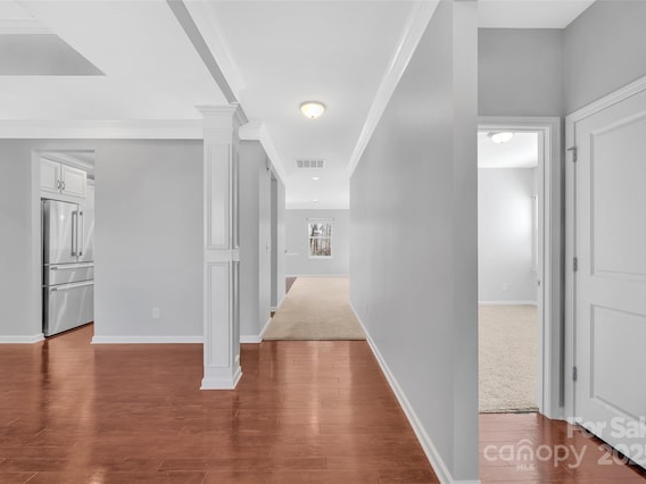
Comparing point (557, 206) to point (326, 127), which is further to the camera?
point (326, 127)

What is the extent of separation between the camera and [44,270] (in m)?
4.35

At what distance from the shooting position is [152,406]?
256cm

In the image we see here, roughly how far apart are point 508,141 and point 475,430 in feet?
15.2

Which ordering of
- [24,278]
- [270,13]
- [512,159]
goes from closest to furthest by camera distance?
[270,13] < [24,278] < [512,159]

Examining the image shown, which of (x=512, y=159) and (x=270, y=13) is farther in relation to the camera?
(x=512, y=159)

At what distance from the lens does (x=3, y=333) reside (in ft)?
13.5

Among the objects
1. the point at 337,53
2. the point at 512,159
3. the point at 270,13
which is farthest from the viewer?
the point at 512,159

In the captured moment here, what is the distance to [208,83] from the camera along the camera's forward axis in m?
2.65

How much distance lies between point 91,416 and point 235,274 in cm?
144

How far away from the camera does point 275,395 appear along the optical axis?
8.95ft

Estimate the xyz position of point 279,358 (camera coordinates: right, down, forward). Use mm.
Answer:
(-467, 1240, 3632)

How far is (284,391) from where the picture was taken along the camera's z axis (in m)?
2.81

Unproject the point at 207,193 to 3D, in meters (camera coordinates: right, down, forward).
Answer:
(-1.00, -0.42, 2.94)

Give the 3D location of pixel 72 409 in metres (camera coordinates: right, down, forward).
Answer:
(-1.84, 1.23, 2.50)

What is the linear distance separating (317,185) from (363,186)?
12.5 ft

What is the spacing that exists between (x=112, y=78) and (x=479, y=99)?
2.82 m

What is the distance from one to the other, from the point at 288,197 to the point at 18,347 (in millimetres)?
7470

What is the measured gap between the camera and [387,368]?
3098 mm

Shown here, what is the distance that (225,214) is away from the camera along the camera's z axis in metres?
2.94

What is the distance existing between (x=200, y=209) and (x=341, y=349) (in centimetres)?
238

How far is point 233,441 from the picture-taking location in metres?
2.10
